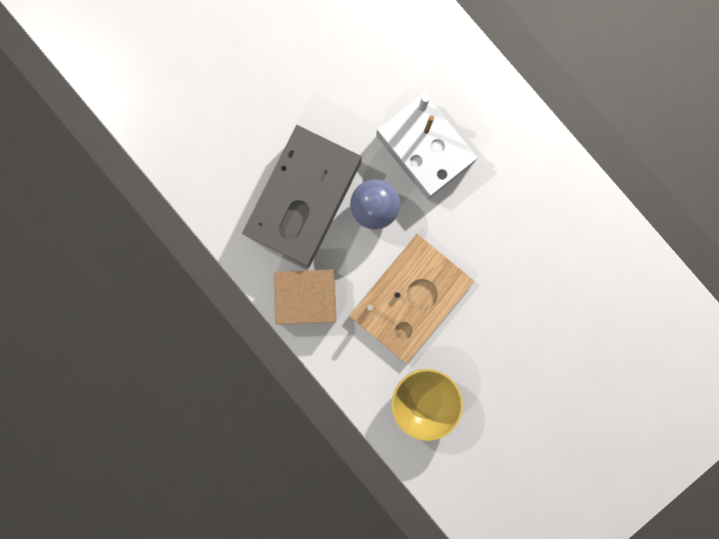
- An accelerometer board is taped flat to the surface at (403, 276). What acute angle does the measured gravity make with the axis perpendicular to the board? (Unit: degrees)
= 0
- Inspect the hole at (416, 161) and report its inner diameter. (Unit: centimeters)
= 1.8
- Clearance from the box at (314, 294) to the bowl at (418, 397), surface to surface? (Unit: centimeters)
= 12.7
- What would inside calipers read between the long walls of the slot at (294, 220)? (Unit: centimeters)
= 3.2
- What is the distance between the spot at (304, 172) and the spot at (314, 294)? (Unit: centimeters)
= 18.0
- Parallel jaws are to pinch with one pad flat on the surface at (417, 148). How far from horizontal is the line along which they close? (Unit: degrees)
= 90
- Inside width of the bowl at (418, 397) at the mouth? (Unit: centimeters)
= 9.6
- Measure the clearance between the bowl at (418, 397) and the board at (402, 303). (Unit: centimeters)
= 1.9
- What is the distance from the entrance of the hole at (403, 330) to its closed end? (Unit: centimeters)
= 0.8
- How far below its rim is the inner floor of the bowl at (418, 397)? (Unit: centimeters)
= 3.8
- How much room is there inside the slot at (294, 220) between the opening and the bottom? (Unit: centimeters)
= 1.0
